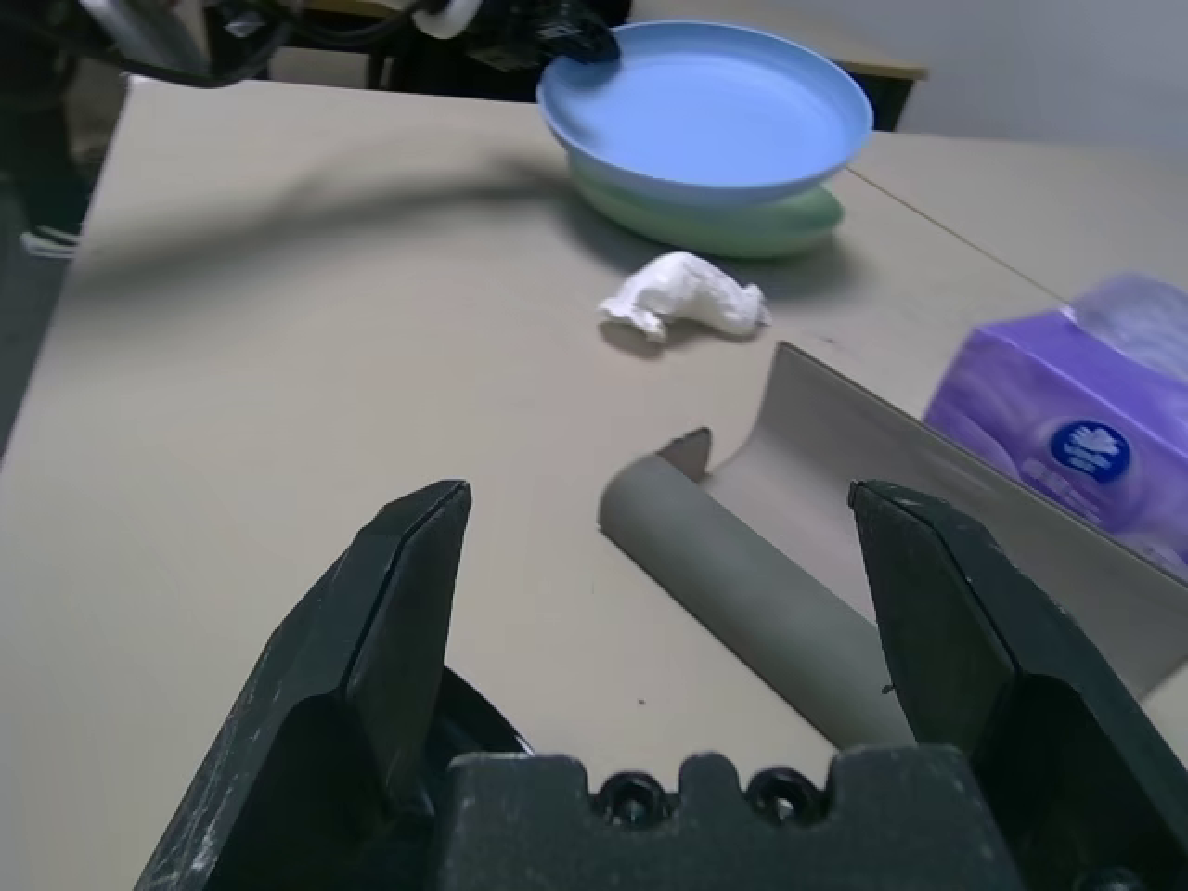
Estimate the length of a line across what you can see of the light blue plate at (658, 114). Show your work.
Physical size ≈ 19.0 cm
Opposite edges: (544, 114), (871, 114)
Apparent size = 871 - 544 = 327 px
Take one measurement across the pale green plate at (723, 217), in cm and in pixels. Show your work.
Physical size ≈ 15.1 cm
Opposite edges: (595, 206), (833, 228)
Apparent size = √((833 - 595)² + (228 - 206)²) = 239 px
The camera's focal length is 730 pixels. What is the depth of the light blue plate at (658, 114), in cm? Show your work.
Depth = focal length × physical size / apparent size = 730 × 19.0 / 327 = 42.4 cm
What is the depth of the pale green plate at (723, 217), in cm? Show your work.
Depth = focal length × physical size / apparent size = 730 × 15.1 / 239 = 46.1 cm
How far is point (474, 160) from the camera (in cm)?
52.3
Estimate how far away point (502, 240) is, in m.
0.424
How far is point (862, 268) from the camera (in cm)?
49.3
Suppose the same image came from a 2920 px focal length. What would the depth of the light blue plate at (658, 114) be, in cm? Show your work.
Depth = focal length × physical size / apparent size = 2920 × 19.0 / 327 = 169.7 cm
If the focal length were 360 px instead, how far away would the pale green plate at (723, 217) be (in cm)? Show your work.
Depth = focal length × physical size / apparent size = 360 × 15.1 / 239 = 22.7 cm
